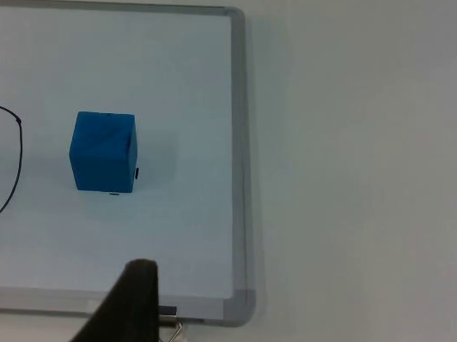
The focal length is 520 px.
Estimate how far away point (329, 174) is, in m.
0.480
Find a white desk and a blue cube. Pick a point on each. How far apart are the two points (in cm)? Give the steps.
White desk: pixel (354, 149), depth: about 50.0 cm
Blue cube: pixel (104, 151), depth: about 42.7 cm
Offset across the image: about 22.7 cm
Depth offset = 50.0 - 42.7 = 7.3 cm
Distance = sqrt(offset across the image^2 + depth offset^2) = sqrt(22.7^2 + 7.3^2) = 23.8 cm
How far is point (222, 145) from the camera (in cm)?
49.9
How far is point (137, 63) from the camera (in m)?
0.574
